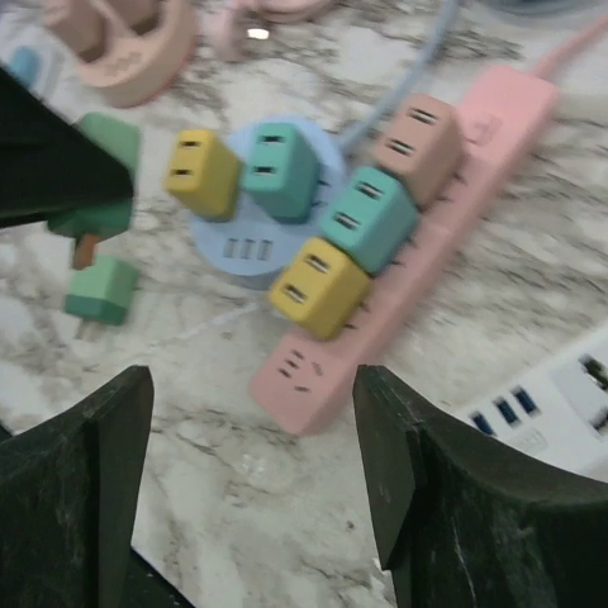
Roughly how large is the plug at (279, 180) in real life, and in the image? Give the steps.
Real span: about 4.9 cm
Endpoints: (270, 215), (294, 126)
Span in the image = sqrt((294 - 270)^2 + (215 - 126)^2) = 92 px
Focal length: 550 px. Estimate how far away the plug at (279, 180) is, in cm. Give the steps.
Distance = focal length * real span / span in the image = 550 * 4.9 / 92 = 29.3 cm
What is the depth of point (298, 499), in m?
0.310
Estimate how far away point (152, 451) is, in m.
0.361
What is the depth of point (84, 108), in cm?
48.5
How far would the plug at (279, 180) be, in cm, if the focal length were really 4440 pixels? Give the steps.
Distance = focal length * real span / span in the image = 4440 * 4.9 / 92 = 236.5 cm
